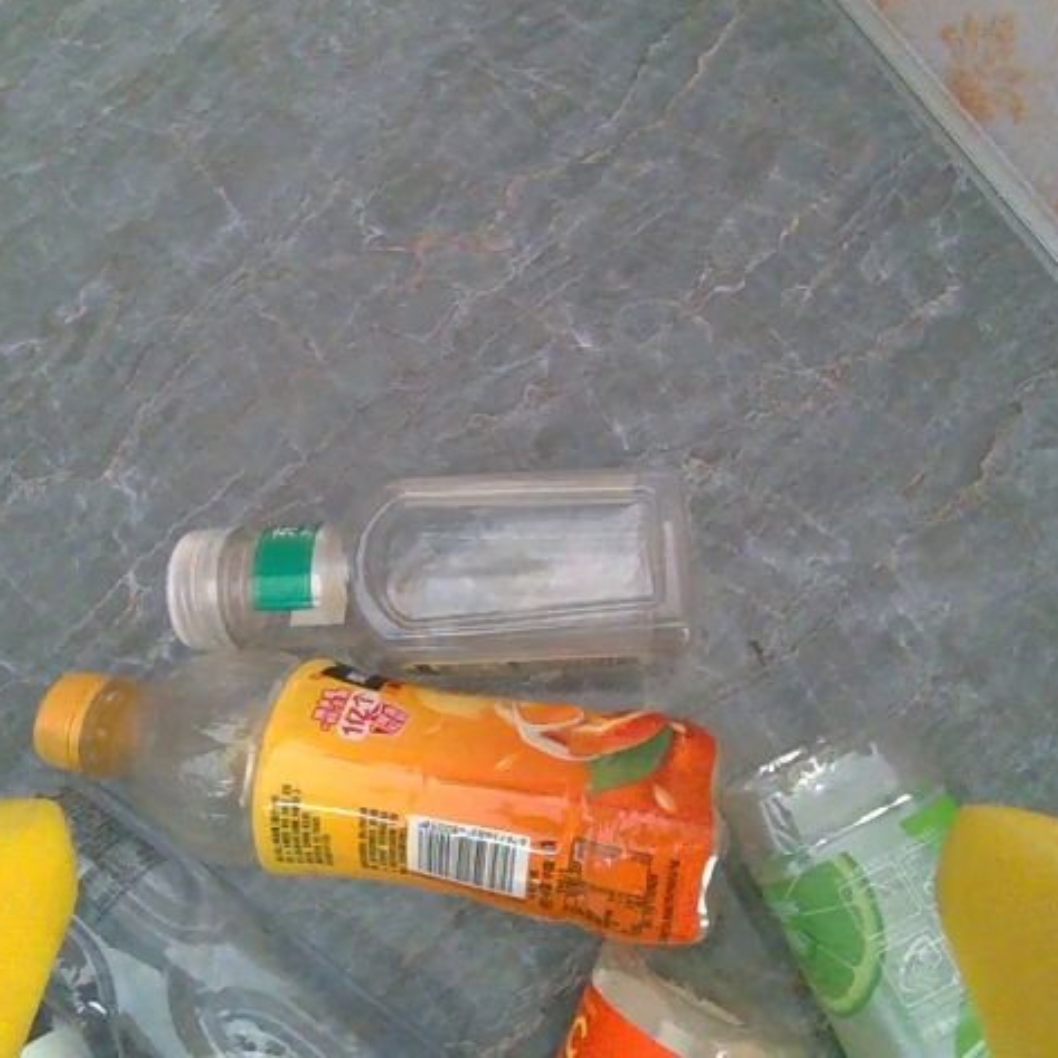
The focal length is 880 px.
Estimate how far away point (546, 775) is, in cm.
23.2
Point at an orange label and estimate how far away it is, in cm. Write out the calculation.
Location: (546, 810)
Edge pixels: (259, 767), (714, 837)
Size in pixels = √((714 - 259)² + (837 - 767)²) = 460 px
Physical size ≈ 12.2 cm
Depth = focal length · physical size / size in pixels = 880 · 12.2 / 460 = 23.3 cm
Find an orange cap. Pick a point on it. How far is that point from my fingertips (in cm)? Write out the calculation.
Where the fingertips would meet: at (506, 842), depth ≈ 9.3 cm
Orange cap: at (63, 710), depth ≈ 26.4 cm
Forward = object depth - fingertip depth = 26.4 - 9.3 = 17.1 cm
Right of the fingertips ≈ -13.4 cm
Down from the fingertips ≈ 2.5 cm
Total distance = √(forward² + right² + down²) = √(17.1² + (-13.4)² + 2.5²) = 21.9 cm
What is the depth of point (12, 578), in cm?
33.1
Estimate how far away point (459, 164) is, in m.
0.370
